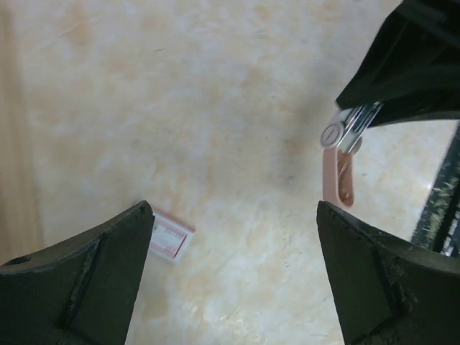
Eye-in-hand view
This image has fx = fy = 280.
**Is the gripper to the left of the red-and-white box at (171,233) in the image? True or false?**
false

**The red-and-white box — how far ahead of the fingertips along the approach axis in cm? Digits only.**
5.8

